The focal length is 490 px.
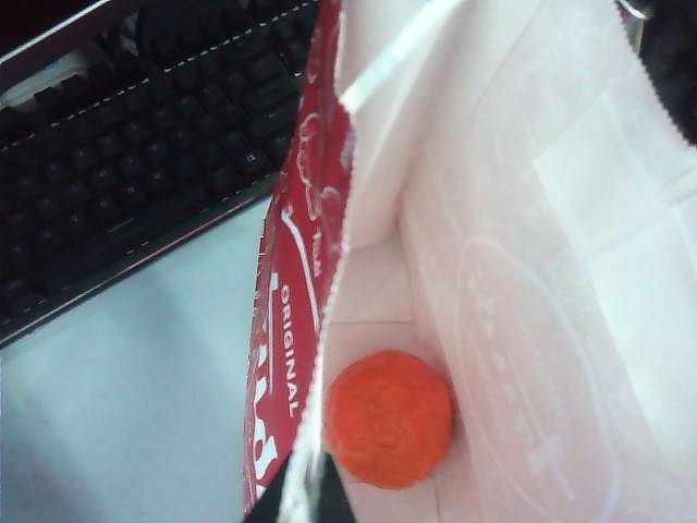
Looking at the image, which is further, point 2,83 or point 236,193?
point 236,193

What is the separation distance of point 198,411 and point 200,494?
0.050 metres

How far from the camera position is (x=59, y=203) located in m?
0.329

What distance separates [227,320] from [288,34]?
22.6cm

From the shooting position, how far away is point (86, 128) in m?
0.346

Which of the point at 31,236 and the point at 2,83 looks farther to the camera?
the point at 31,236

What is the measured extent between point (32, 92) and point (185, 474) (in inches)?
11.21

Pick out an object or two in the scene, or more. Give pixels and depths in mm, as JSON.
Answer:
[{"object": "black keyboard", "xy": [132, 143], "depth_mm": 347}]

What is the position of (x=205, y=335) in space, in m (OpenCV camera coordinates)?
(-0.106, 0.050, 0.344)

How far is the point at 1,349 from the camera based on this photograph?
31.6 centimetres

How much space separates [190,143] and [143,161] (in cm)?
3.4

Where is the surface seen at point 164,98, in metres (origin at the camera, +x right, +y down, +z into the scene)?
(-0.139, -0.119, 0.359)

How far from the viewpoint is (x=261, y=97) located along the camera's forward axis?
0.369m

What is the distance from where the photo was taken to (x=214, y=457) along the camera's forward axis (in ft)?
1.048

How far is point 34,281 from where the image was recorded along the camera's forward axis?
0.316 m

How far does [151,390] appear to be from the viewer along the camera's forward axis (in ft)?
1.079

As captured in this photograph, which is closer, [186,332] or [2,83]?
[2,83]

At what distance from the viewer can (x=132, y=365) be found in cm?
33.3
